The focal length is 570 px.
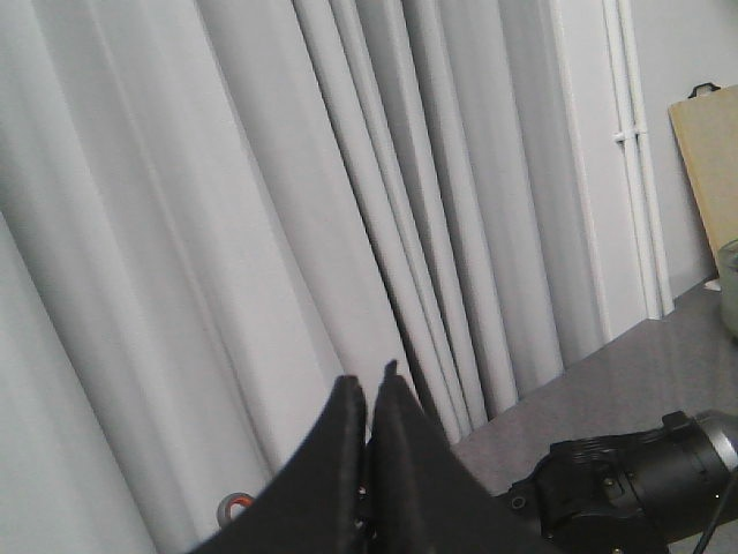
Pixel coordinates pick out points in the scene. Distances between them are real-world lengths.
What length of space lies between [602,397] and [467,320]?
224 millimetres

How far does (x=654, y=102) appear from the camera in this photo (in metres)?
1.034

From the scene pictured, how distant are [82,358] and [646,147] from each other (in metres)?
0.928

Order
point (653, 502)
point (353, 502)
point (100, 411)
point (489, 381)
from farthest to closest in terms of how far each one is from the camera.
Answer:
1. point (489, 381)
2. point (100, 411)
3. point (653, 502)
4. point (353, 502)

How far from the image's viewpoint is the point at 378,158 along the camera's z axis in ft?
2.453

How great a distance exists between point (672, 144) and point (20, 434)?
3.638 ft

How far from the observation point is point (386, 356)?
0.783 m

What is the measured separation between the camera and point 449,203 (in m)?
0.828

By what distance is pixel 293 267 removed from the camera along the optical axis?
0.657 meters

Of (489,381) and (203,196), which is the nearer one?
(203,196)

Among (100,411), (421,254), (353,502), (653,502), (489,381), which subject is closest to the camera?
(353,502)

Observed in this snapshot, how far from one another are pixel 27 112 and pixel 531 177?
691mm

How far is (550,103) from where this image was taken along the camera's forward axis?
2.995ft

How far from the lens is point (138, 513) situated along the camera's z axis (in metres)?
0.589

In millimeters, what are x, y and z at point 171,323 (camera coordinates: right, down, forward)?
(-208, 73, 599)

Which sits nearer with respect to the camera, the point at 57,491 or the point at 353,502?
the point at 353,502

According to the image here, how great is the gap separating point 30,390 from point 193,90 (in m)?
0.329

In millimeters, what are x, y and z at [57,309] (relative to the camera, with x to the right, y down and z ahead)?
(-308, 55, 565)

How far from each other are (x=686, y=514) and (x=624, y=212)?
31.31 inches

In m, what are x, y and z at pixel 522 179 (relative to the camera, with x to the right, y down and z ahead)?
(0.237, -0.115, 0.880)

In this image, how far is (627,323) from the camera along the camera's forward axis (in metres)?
1.041

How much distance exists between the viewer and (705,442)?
311 millimetres

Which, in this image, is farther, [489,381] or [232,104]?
[489,381]
